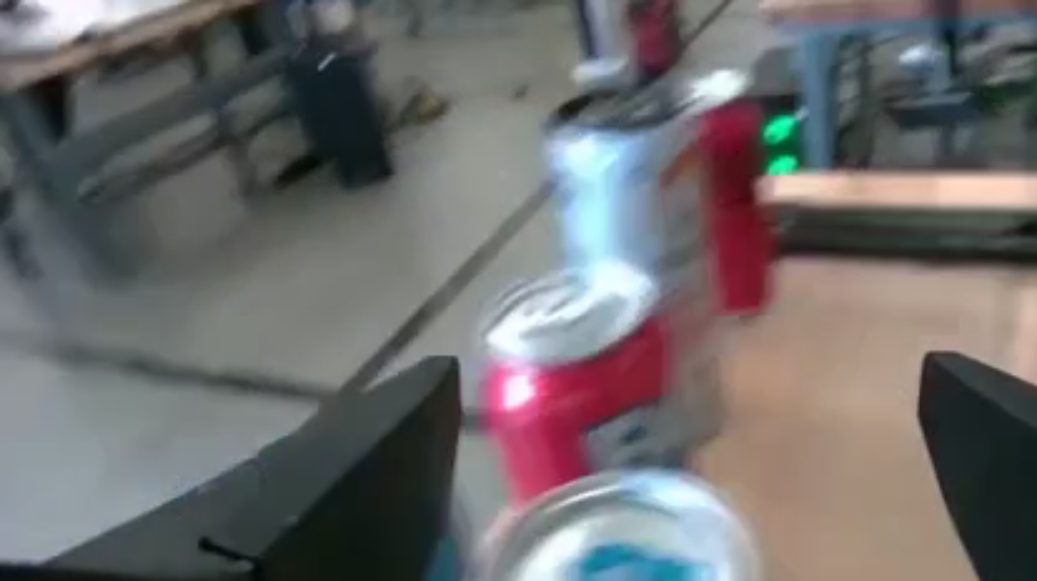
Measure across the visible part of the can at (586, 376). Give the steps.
Actual size ≈ 5.7 cm
Opposite edges: (484, 399), (668, 358)
Apparent size = √((668 − 484)² + (399 − 358)²) = 189 px
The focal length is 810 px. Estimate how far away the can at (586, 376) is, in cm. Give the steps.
Distance from the camera = focal length × actual size ÷ apparent size = 810 × 5.7 ÷ 189 = 24.4 cm
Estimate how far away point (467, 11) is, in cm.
600.2
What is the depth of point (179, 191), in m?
3.953
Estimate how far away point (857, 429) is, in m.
0.363
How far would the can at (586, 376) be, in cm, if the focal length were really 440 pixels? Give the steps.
Distance from the camera = focal length × actual size ÷ apparent size = 440 × 5.7 ÷ 189 = 13.3 cm
